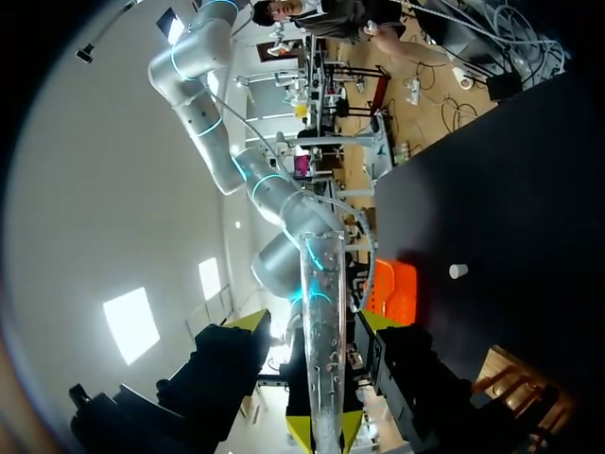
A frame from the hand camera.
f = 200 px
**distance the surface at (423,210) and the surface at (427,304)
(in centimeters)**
19.6 centimeters

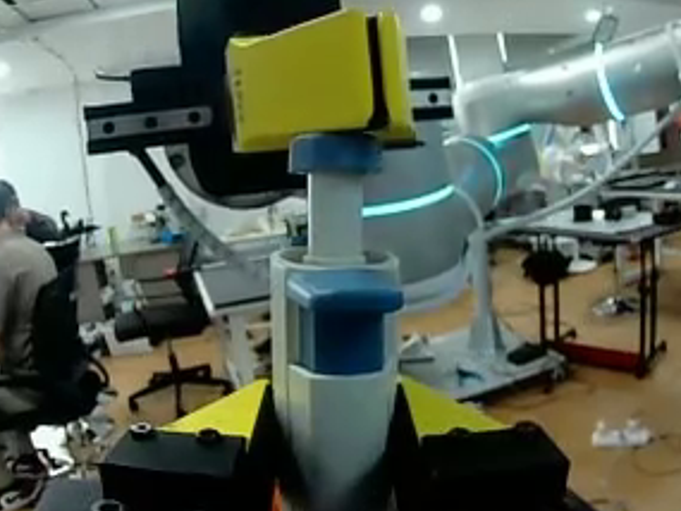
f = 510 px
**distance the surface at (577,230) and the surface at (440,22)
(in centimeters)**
362.8 centimeters

